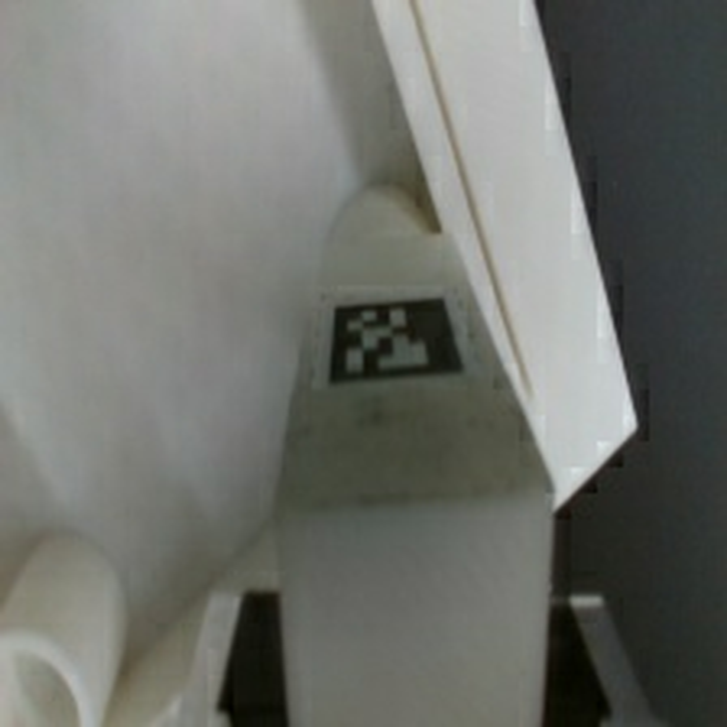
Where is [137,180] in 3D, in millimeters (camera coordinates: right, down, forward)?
(-63, -27, 141)

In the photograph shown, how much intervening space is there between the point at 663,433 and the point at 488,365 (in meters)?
0.12

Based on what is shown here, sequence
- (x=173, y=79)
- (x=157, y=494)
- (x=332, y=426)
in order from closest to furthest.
(x=332, y=426) < (x=173, y=79) < (x=157, y=494)

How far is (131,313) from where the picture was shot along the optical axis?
0.485ft

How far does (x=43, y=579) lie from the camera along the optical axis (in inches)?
5.86

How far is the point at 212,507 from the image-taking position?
0.16 m

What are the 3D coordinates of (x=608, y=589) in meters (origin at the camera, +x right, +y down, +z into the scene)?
(0.083, 0.045, 0.179)

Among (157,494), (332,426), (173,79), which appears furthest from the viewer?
(157,494)

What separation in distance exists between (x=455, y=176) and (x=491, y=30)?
19 mm

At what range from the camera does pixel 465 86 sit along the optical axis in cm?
11.1

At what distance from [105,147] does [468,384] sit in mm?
114

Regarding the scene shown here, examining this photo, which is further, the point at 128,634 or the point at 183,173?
the point at 128,634

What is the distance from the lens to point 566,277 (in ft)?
0.40

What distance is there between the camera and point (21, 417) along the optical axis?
152mm

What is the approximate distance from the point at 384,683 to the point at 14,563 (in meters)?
0.15

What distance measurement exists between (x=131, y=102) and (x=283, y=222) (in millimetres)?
43

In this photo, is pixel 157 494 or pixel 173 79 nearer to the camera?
pixel 173 79

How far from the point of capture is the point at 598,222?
149 millimetres

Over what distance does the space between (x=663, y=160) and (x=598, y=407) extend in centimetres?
4.9

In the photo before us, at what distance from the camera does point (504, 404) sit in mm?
65

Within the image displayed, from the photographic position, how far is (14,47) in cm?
13.2

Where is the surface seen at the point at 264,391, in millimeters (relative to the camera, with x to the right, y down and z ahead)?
(-31, 5, 153)
